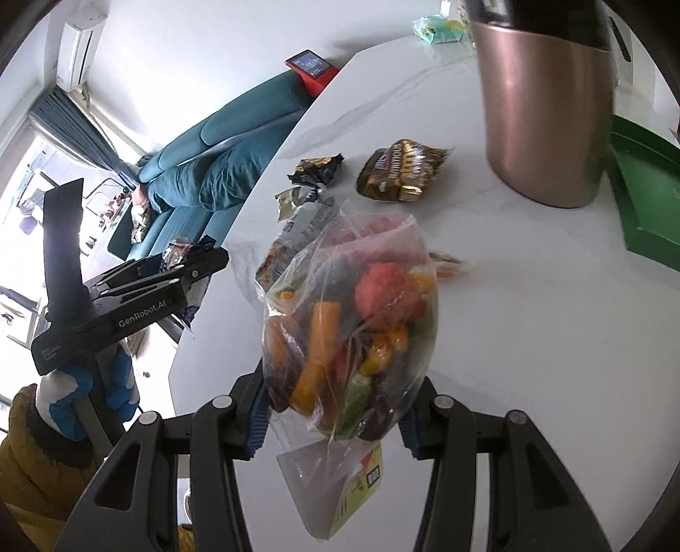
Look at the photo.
- The point at (372, 163) or the point at (152, 345): which one is nearer the camera? Answer in JSON.
- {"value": "point at (372, 163)"}
- Between the point at (165, 351) and the point at (123, 163), which is further from where the shot was taken? Answer in JSON.
- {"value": "point at (123, 163)"}
- Distance of the point at (264, 383) from the lens? Answer in centimeters. Answer in JSON.
- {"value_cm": 8.9}
- I want to know how far the point at (485, 438) is from the camera. Answer in centimeters. Answer in JSON.
- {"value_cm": 6.1}
- At what distance from the camera does the point at (303, 335) appear? Answer in centimeters. Answer in JSON.
- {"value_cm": 8.3}
